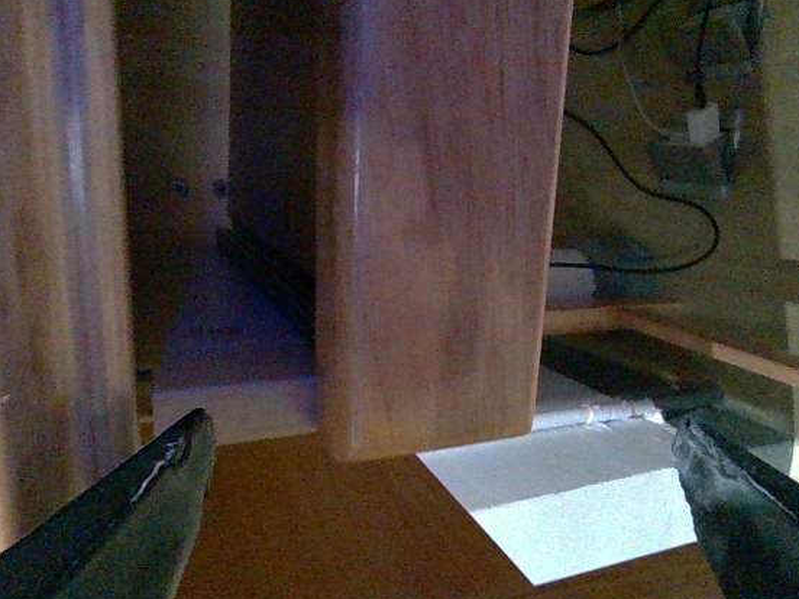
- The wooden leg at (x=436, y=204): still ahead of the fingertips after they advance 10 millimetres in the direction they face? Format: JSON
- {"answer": true}
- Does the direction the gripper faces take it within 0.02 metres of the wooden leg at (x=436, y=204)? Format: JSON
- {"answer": false}
